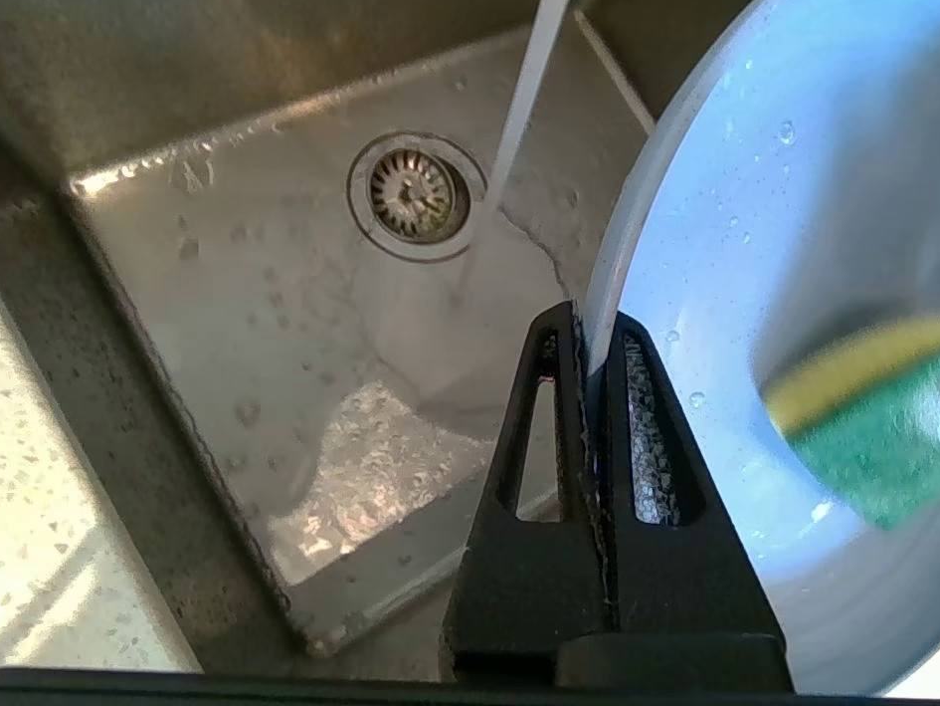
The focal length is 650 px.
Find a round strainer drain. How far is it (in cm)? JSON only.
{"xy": [416, 184], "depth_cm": 54.3}
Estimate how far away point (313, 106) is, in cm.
52.7
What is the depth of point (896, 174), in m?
0.195
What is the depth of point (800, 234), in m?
0.186
